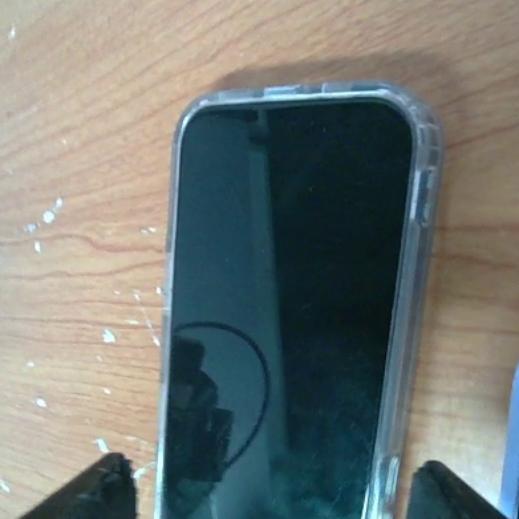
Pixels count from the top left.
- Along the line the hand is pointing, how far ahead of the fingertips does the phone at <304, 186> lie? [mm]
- 50 mm
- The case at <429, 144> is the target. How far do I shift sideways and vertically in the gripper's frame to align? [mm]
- 30 mm to the right, 53 mm up
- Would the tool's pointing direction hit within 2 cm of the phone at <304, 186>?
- No
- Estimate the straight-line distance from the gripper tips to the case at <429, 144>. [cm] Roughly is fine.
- 7 cm
